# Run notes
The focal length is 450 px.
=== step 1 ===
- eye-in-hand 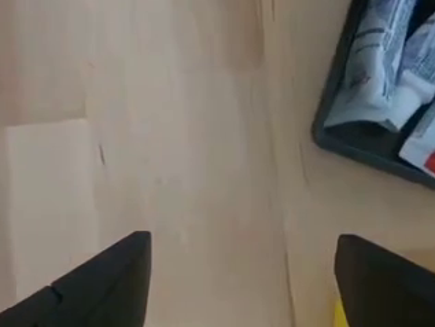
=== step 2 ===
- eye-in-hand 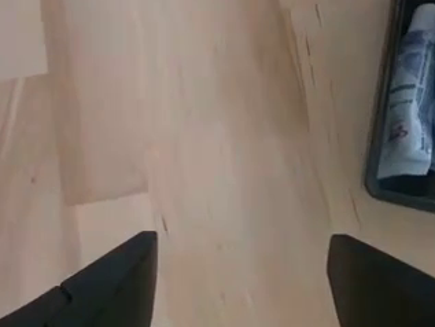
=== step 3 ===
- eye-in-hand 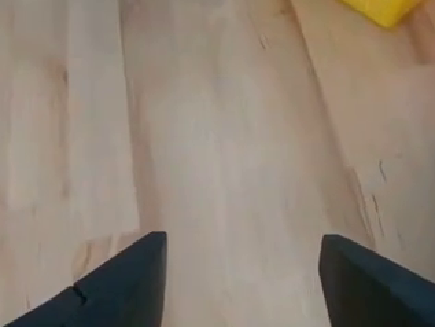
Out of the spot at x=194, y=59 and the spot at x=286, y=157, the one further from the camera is the spot at x=194, y=59.
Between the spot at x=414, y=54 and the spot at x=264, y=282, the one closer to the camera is the spot at x=264, y=282.
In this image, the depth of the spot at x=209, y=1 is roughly 36.4 centimetres.
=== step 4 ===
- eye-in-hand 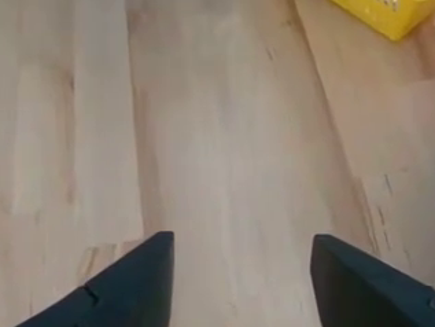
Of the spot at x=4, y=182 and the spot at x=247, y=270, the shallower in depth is the spot at x=247, y=270.
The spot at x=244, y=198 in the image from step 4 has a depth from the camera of 28.9 centimetres.
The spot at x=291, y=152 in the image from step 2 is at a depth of 24.3 centimetres.
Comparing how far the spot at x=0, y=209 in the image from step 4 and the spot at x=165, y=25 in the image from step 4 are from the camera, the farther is the spot at x=165, y=25 in the image from step 4.
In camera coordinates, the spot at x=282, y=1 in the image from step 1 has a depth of 23.6 centimetres.
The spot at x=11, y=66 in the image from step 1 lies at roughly 21.7 centimetres from the camera.
